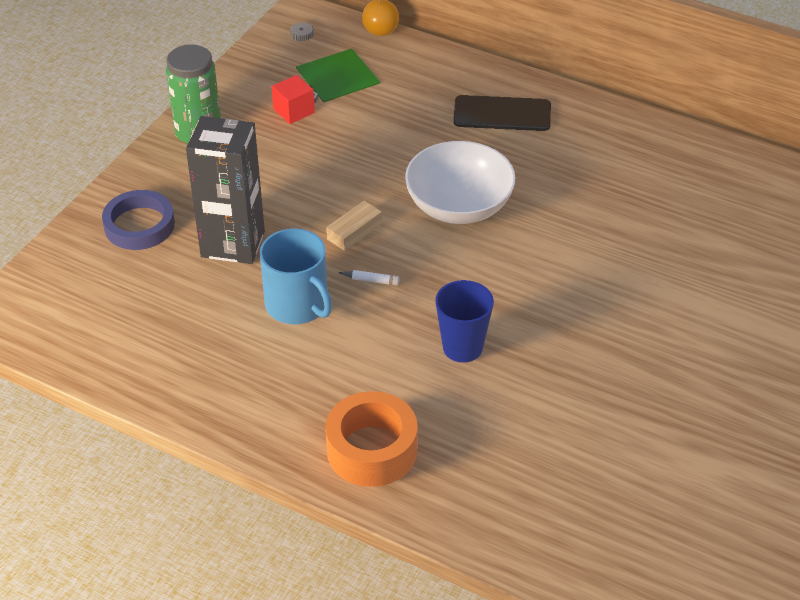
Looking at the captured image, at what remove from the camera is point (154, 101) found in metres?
3.483

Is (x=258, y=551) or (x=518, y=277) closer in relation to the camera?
(x=518, y=277)

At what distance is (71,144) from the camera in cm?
338.0

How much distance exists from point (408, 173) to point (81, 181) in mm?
1288

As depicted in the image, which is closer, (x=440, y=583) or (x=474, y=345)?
(x=474, y=345)

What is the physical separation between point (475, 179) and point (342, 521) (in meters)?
0.632

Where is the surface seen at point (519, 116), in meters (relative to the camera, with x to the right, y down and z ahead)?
(0.184, -0.283, 2.367)

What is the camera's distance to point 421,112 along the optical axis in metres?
2.388

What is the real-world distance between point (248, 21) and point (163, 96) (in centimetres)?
33.6

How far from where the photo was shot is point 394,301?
2104 mm

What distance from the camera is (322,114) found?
238.6 centimetres

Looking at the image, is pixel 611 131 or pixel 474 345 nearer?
pixel 474 345

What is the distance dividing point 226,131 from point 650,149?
671 mm

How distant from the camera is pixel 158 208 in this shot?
2.227 meters

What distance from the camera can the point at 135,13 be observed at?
372.0 cm

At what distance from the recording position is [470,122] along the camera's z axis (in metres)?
2.358

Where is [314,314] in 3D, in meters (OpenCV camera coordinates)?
(-0.115, 0.020, 2.074)
